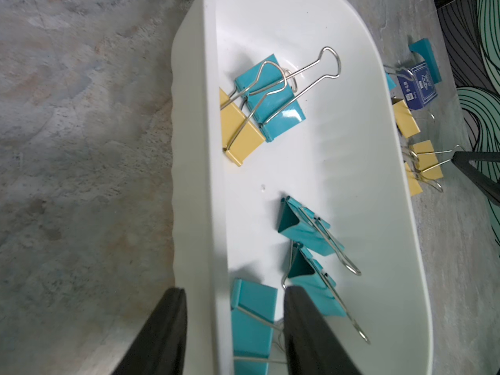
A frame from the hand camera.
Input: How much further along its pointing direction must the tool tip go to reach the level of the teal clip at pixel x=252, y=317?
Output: 1.0 in more.
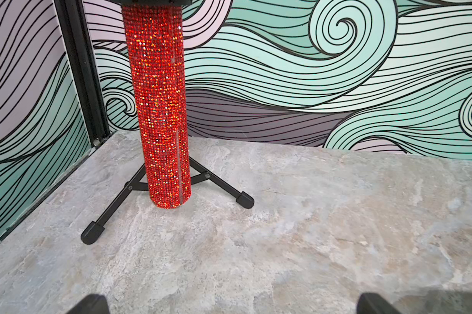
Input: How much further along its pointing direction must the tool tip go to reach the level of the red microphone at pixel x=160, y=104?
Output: 5.9 in more.
